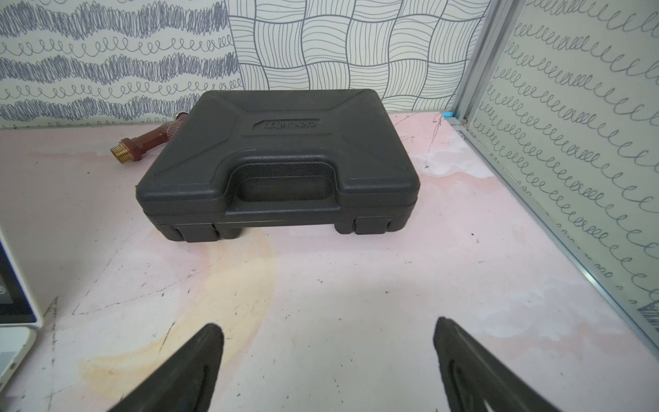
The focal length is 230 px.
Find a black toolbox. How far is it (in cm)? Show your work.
Position in the image: (279, 153)
Endpoints: (148, 169), (409, 157)
Span in pixels = sqrt((409 - 148)^2 + (169 - 157)^2) = 261 px
Actual span: about 22.5 cm
Depth = focal length * actual span / span in pixels = 230 * 22.5 / 261 = 19.8 cm
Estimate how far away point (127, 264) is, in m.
0.203
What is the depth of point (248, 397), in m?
0.146
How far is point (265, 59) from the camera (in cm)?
36.0
